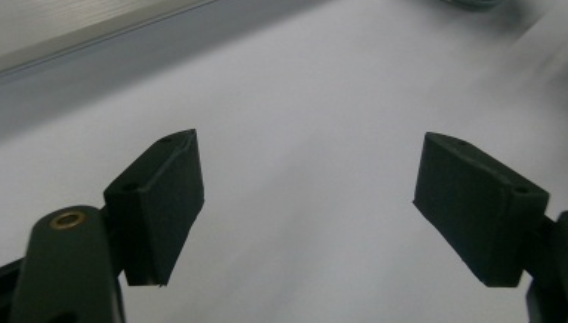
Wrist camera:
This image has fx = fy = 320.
How far does the surface at (92,79) lie from the point of view of this shot, in inches? Return JSON. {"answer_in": 7.9}
How far does the surface at (170,49) lie from the point of view of this shot, in inches? Return JSON. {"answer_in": 8.9}
How far does the surface at (213,300) lie from the point of view of this shot, in inches? Return JSON. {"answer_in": 5.8}
